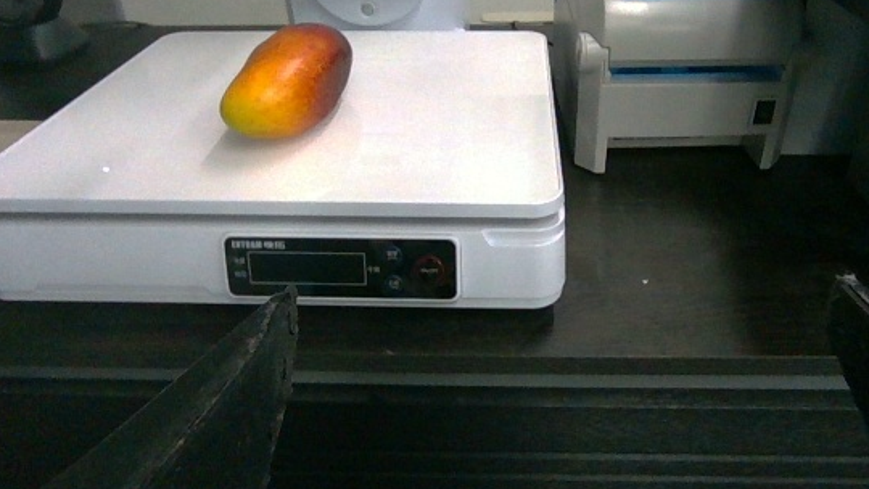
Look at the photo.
Question: Measured side to side, is the mango seen at <287, 81> larger than 3 centimetres? True or false?
Answer: true

